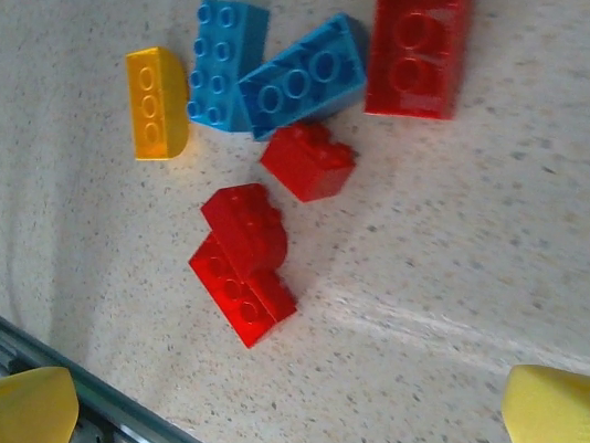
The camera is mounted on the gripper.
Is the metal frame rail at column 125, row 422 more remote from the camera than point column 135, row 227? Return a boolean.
true
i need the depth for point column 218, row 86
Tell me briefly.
Close to 8.8 inches.
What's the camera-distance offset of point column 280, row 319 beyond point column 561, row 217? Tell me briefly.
By about 2.4 inches.
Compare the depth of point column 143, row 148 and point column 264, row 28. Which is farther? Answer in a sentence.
I'd go with point column 143, row 148.
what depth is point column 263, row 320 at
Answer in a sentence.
It's roughly 9.2 inches from the lens.
